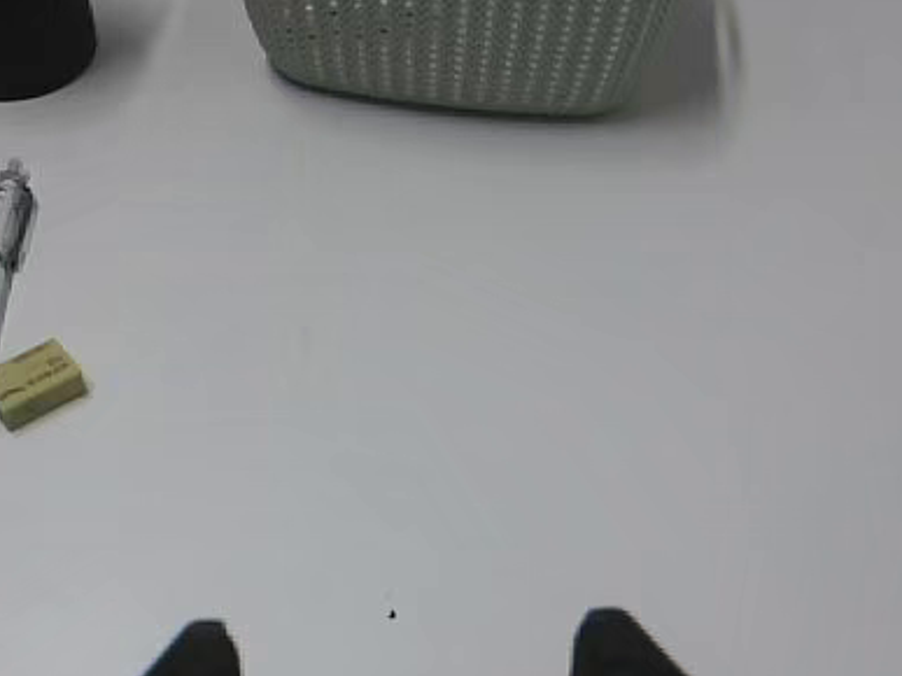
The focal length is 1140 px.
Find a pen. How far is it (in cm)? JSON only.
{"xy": [10, 220], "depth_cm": 45.5}
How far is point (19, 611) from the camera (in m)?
0.36
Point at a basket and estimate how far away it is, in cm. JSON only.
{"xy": [497, 33], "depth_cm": 47.1}
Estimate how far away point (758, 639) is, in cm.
36.9
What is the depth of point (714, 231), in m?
0.48
